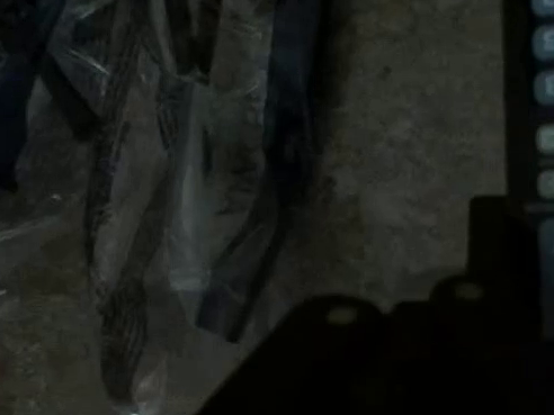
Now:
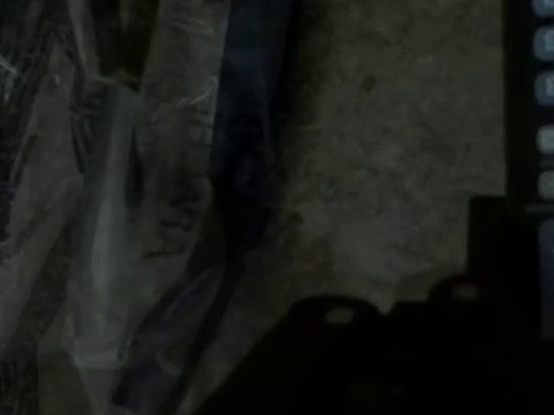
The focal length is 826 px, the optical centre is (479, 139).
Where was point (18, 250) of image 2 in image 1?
[120, 209]
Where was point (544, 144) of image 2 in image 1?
moved
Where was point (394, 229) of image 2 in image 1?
[408, 188]
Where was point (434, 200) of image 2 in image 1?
[438, 164]
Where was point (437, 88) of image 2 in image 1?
[439, 75]
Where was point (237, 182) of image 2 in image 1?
[283, 154]
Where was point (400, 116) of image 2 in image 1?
[410, 98]
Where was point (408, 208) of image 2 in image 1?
[418, 171]
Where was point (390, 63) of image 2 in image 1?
[401, 56]
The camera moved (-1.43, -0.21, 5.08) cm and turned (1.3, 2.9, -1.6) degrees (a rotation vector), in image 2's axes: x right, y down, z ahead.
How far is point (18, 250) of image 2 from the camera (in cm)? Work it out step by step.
Match in image 1: (120, 209)
Lens distortion: small
With the camera's turn undone = (120, 209) rotated by (-1.3, -2.9, 1.6) degrees = (66, 219)
Shift in x = 66 − 18 = 48 px
Pixels from centre = 66 − 479 = -413 px
Depth = (focal length × move right − pixels from centre × move ahead) / shift = (826 × (-1.43) − (-413) × 5.08) / 48 = (-1181.18 − (-2098.04)) / 48 = 916.86 / 48 = 19.1 cm
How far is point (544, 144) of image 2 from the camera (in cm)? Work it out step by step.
Match in image 1: it moved, so can't triangulate
Depth ≈ 15.0 cm
